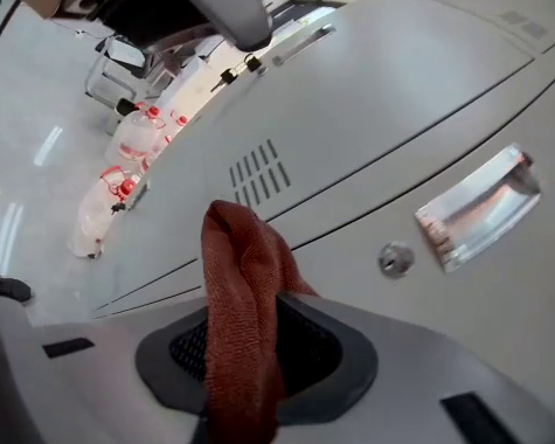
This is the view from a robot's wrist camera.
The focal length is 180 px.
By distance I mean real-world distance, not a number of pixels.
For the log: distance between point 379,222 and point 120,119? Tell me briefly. Looks like 167.4 cm.
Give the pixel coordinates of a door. 413,115
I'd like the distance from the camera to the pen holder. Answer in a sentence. No pen holder in view, so I can't say.
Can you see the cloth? Yep
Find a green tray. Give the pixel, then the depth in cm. I'd need a view that shows the green tray, and this one doesn't.
